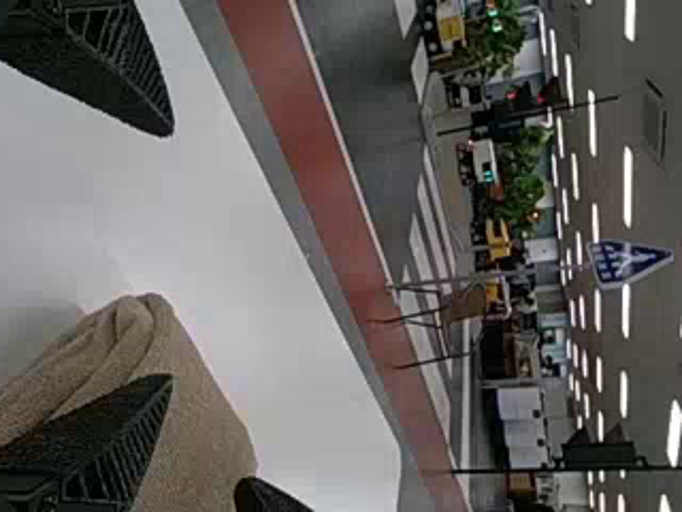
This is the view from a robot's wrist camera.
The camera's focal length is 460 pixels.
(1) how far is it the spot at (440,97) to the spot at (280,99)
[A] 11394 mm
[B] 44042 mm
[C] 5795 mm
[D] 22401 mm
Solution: C
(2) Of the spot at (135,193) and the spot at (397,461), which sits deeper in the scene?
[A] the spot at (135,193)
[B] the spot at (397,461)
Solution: B
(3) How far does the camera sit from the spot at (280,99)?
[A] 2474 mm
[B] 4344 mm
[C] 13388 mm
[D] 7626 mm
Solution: A
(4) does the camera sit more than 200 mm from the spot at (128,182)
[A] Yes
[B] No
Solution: A
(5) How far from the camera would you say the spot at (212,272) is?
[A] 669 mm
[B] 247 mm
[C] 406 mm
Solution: C
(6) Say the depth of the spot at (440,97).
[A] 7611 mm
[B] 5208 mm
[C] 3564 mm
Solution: A
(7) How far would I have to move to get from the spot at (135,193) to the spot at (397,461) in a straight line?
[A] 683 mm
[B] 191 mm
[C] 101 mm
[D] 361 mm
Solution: A
